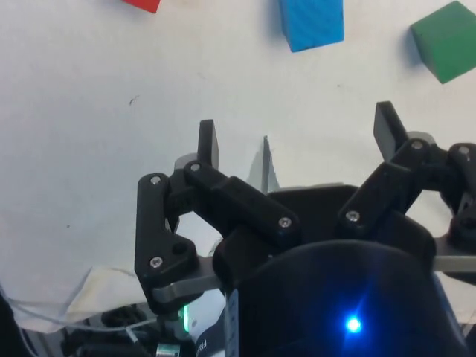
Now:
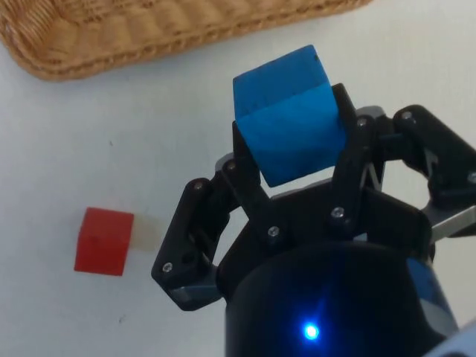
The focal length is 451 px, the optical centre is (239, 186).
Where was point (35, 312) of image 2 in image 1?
[30, 71]
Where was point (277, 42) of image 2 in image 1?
out of view
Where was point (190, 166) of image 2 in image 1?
out of view
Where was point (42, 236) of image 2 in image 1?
out of view
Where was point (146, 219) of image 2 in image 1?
out of view
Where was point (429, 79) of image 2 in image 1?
out of view
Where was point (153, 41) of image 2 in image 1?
out of view
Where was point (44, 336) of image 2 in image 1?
[37, 108]
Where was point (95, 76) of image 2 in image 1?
out of view
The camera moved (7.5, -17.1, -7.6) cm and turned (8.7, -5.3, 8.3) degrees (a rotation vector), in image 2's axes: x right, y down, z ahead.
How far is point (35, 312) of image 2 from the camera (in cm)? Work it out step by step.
Match in image 1: (30, 71)
Lens distortion: small
Corrected for the turn = (30, 71) rotated by (-8.7, 5.3, -8.3) degrees = (74, 171)
Disparity in y = 171 − 312 = -141 px
Pixels from centre = 171 − 186 = -15 px
Depth = (focal length × move down − pixels from centre × move ahead) ÷ disparity = (451 × (-17.1) − (-15) × (-7.6)) ÷ (-141) = (-7712.1 − 114) ÷ (-141) = -7826.1 ÷ (-141) = 55.5 cm
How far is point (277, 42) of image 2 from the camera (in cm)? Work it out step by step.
Match in image 1: out of view, so can't triangulate
Depth ≈ 41.9 cm
